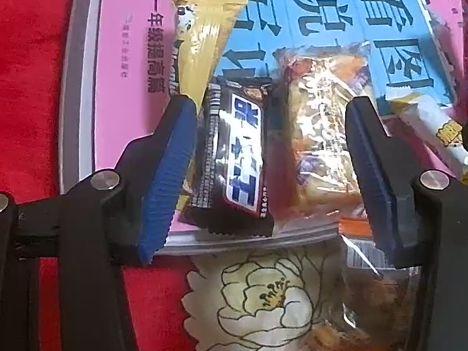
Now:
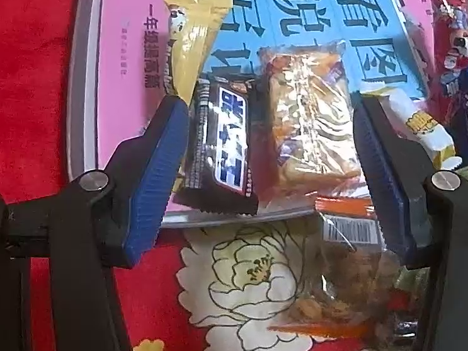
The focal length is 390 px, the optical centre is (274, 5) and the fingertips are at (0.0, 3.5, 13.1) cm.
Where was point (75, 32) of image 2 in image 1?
[71, 26]
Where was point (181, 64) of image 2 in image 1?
[189, 68]
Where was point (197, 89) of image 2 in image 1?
[207, 95]
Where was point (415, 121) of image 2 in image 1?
[446, 132]
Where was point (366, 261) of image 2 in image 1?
[393, 289]
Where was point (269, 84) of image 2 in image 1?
[288, 91]
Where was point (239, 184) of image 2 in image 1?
[252, 203]
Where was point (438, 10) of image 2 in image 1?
out of view
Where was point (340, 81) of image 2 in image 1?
[366, 88]
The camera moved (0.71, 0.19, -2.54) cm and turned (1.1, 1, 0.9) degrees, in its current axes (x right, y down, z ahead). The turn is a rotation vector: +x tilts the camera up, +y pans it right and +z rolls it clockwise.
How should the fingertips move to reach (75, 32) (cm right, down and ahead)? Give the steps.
In image 1: (71, 26)
Lens distortion: too large to triangulate
Depth by eye ~ 20.0 cm
Right of the camera ~ -11.3 cm
Down from the camera ~ 1.5 cm
From the fingertips = (right, down, depth) - fingertips = (-11.3, 1.5, 20.0) - (0.0, 3.5, 13.1) = (-11.3, -2.0, 6.9) cm
Between the fingers? no
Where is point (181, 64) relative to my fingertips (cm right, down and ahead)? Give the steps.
In image 1: (189, 68)
Lens distortion: small
Without the rotation = (189, 68) rotated by (-1.1, -1, -0.9) degrees = (183, 77)
Disparity in y = 77 - 64 = 13 px
Pixels from centre = 77 - 5 = 72 px
Depth = (focal length * move down - pixels from centre * move ahead) / disparity = (390 * 0.19 - 72 * (-2.54)) / 13 = (74.1 - (-182.88)) / 13 = 256.98 / 13 = 19.8 cm
Right of the camera = (x - centre x) * depth / focal length = (181 - 274) * 19.8 / 390 = -4.7 cm
Down from the camera = (y - centre y) * depth / focal length = (64 - 5) * 19.8 / 390 = 3.0 cm
From the fingertips = (right, down, depth) - fingertips = (-4.7, 3.0, 19.8) - (0.0, 3.5, 13.1) = (-4.7, -0.5, 6.7) cm
Between the fingers? no
